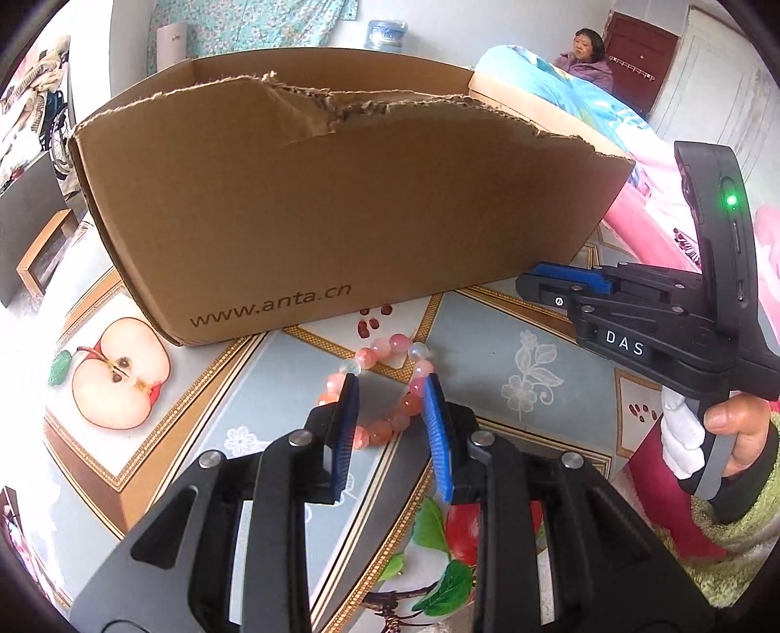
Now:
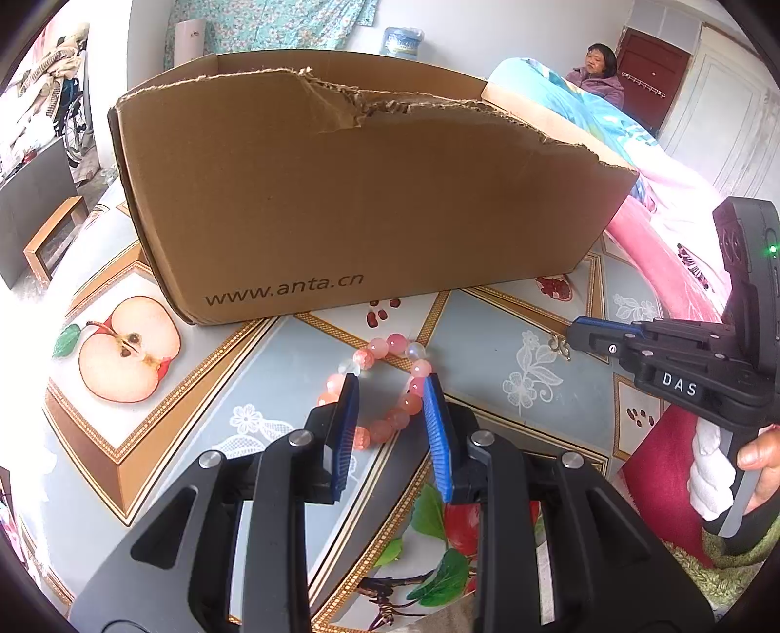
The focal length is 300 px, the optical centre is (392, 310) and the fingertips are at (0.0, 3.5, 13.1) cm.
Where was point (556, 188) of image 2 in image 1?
[552, 182]
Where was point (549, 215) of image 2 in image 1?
[544, 211]
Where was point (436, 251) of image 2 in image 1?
[427, 255]
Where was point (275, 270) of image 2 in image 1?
[258, 288]
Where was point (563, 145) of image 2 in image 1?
[558, 137]
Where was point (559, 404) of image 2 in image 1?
[560, 406]
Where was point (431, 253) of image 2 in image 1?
[421, 258]
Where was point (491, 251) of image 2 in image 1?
[485, 250]
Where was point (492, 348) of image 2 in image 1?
[489, 351]
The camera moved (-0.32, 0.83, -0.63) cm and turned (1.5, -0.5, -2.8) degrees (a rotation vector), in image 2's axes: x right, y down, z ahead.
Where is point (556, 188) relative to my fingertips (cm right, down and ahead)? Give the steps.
Same point in image 1: (552, 182)
Lens distortion: too large to triangulate
Depth by eye ≈ 13.6 cm
Right of the camera ≈ 9.0 cm
Down from the camera ≈ -6.7 cm
From the fingertips = (right, down, depth) - fingertips = (9.0, -6.7, 13.6) - (0.0, 3.5, 13.1) = (9.0, -10.2, 0.5) cm
If I closed now, would that point be between the fingertips? no
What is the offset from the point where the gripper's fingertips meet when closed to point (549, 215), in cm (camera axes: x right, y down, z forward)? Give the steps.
Same point in image 1: (544, 211)
Lens distortion: large, but it has little effect on this depth
Corrected for the turn = (544, 211) rotated by (-1.5, 0.5, 2.8) degrees = (551, 227)
Disparity in y = 227 - 215 = 12 px
Pixels from centre = 227 - 310 = -83 px
Depth = (focal length · move down - pixels from centre · move ahead) / disparity = (300 · 0.83 - (-83) · (-0.63)) / 12 = (249 - 52.29) / 12 = 196.71 / 12 = 16.4 cm
Right of the camera ≈ 9.9 cm
Down from the camera ≈ -6.0 cm
From the fingertips = (right, down, depth) - fingertips = (9.9, -6.0, 16.4) - (0.0, 3.5, 13.1) = (9.9, -9.5, 3.3) cm
If I closed now, would that point be between the fingertips? no
